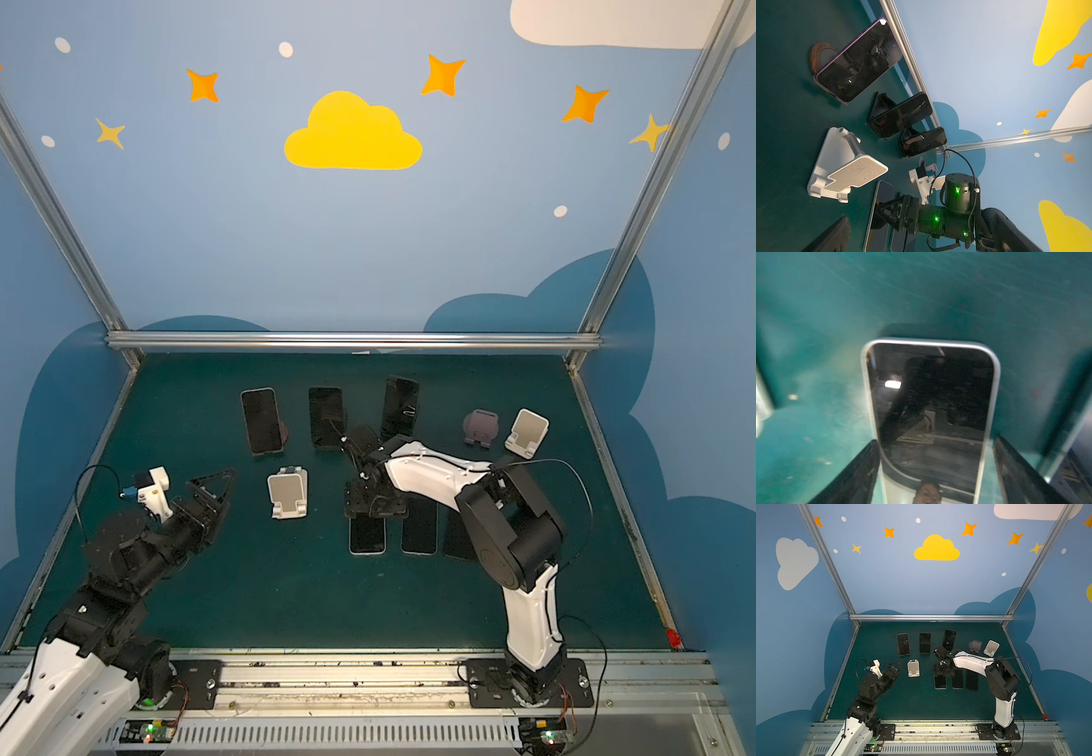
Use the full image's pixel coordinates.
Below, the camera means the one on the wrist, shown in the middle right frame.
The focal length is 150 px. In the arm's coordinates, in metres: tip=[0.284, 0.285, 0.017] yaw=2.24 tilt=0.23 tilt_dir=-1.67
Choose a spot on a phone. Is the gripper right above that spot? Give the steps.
Phone: at (932, 400)
Going straight down, the gripper lands at: (933, 448)
Offset right in the image ≈ -0.001 m
Offset up in the image ≈ 0.033 m
Image right, in the arm's axes = (cos(yaw), sin(yaw)) = (cos(2.24), sin(2.24)) = (-0.620, 0.784)
Image up, in the arm's axes = (-sin(yaw), cos(yaw)) = (-0.784, -0.620)
Move = offset right × image right + offset up × image up = -0.001 × (-0.620, 0.784) + 0.033 × (-0.784, -0.620) = (-0.025, -0.021) m
New position = tip + move = (0.284, 0.285) + (-0.025, -0.021) = (0.259, 0.264) m
Distance to move = √((-0.025)² + (-0.021)²) = 0.033 m
Lined up (within 0.02 m)? 0.033 ≥ 0.02, so no
